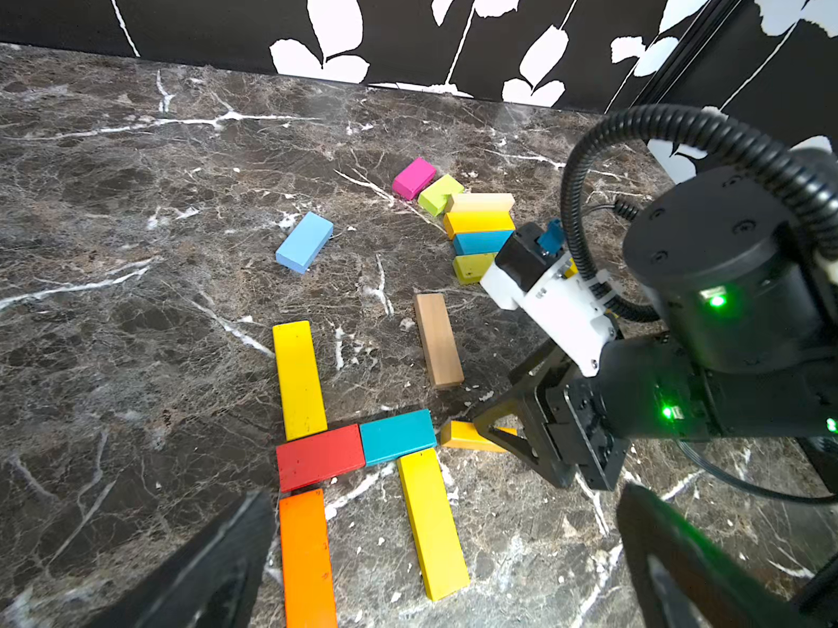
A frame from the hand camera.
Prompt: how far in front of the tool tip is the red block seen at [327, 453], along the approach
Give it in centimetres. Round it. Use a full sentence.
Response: The gripper's remaining advance to be level with the red block seen at [327, 453] is 13 centimetres.

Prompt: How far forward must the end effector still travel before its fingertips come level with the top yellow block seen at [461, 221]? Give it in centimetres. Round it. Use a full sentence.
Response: In the pointing direction, the distance still to close between the jaws and the top yellow block seen at [461, 221] is 37 centimetres.

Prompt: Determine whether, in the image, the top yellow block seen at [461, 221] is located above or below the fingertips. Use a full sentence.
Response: The top yellow block seen at [461, 221] appears above the fingertips in the image.

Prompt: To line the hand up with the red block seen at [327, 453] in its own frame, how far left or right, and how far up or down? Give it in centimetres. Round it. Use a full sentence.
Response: It's 8 centimetres left and 13 centimetres down in the gripper's frame.

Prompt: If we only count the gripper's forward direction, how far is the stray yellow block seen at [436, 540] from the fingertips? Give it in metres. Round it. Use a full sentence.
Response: Depth-wise, along the approach, the stray yellow block seen at [436, 540] lies in front of the fingers by 0.10 metres.

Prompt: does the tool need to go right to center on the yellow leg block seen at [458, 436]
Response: Yes.

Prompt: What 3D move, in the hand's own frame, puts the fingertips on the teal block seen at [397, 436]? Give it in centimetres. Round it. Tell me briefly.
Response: Shift 3 centimetres left, 14 centimetres down and 15 centimetres forward.

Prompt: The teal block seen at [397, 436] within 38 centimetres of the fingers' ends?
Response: Yes.

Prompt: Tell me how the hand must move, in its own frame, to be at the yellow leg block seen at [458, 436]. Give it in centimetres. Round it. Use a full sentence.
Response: It's 1 centimetre right, 14 centimetres down and 15 centimetres forward in the gripper's frame.

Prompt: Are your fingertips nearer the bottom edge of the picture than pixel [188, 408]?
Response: Yes.

